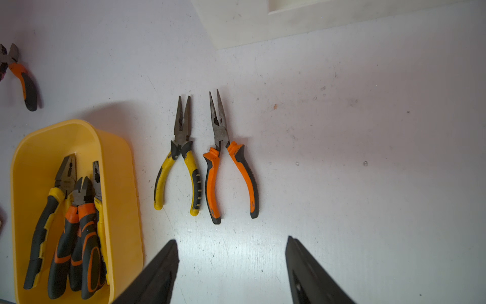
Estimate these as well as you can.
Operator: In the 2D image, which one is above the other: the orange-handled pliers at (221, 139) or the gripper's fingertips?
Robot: The orange-handled pliers at (221, 139) appears above the gripper's fingertips in the 2D image.
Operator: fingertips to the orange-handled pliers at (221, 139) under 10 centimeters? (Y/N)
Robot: N.
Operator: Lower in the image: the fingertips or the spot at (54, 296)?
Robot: In the image, the spot at (54, 296) appears lower than the fingertips.
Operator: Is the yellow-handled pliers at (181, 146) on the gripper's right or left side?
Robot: The yellow-handled pliers at (181, 146) lies to the gripper's left.
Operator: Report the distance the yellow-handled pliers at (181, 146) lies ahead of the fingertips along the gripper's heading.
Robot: Along the gripper's pointing direction, the yellow-handled pliers at (181, 146) lies ahead of the fingertips by 16.8 centimeters.
